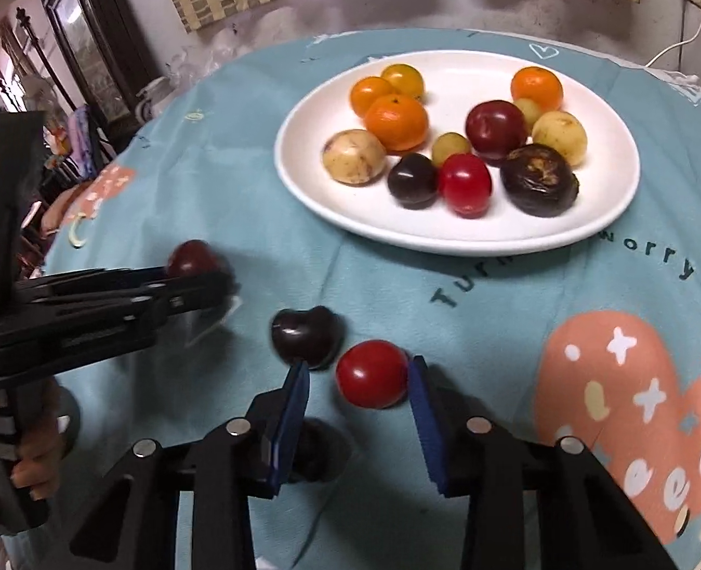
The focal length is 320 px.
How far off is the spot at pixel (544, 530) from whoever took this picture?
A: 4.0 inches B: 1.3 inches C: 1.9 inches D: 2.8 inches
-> C
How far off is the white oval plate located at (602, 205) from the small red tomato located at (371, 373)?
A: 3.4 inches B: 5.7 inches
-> B
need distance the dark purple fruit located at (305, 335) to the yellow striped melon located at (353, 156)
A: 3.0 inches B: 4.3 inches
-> B
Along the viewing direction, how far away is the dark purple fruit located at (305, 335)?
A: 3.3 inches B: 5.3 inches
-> B
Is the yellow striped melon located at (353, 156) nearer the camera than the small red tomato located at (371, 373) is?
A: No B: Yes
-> A
